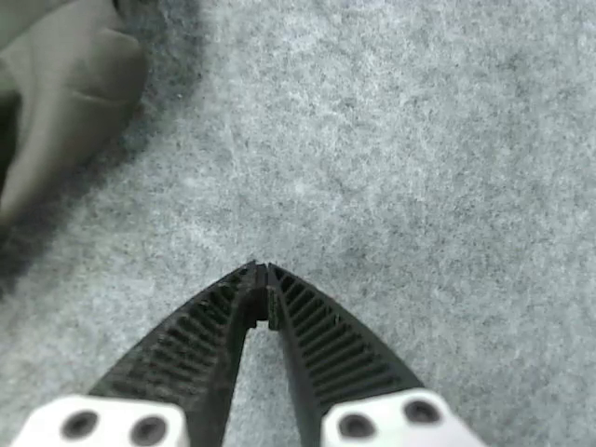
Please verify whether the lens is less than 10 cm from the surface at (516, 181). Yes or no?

no

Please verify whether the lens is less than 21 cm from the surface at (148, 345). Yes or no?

yes

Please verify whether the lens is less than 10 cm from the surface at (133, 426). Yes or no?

yes

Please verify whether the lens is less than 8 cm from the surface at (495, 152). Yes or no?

no

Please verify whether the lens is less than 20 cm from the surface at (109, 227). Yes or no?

yes

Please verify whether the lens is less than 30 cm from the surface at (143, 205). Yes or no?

yes

